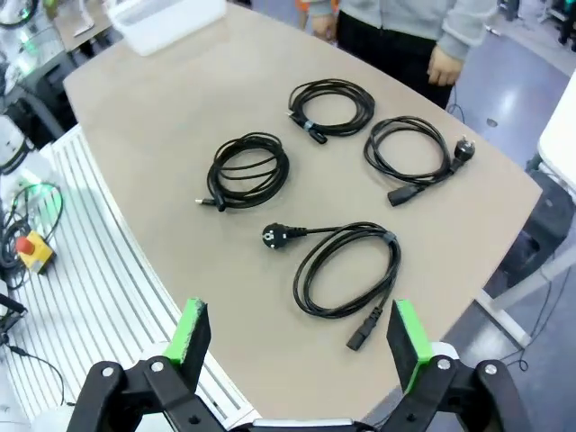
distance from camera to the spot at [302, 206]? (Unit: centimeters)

Around 49 centimeters.

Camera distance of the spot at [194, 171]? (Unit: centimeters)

About 55 centimeters.

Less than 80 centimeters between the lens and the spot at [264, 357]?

yes

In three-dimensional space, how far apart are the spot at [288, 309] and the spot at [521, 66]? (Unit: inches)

I'd say 115 inches.

